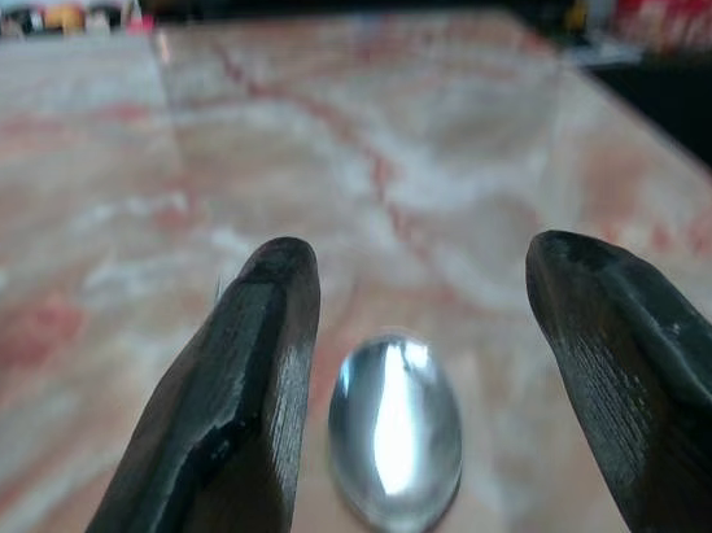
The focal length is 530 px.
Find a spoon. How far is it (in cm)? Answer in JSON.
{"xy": [402, 480], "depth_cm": 13.9}
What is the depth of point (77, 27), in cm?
137.4
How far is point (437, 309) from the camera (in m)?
0.21
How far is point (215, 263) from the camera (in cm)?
24.6
